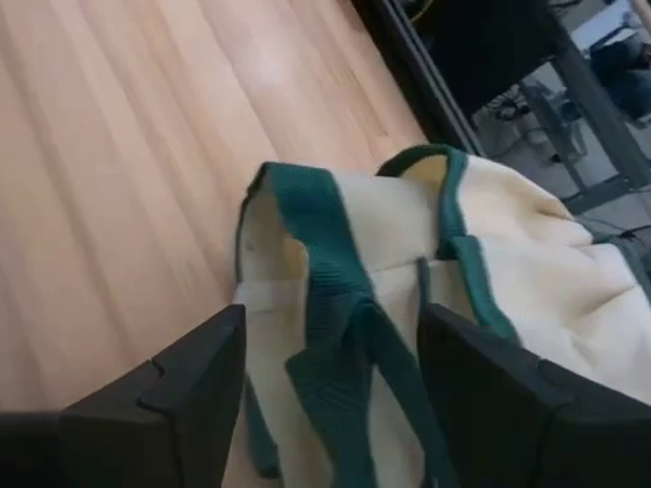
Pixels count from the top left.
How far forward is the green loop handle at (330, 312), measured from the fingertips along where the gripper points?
About 0.009 m, forward only.
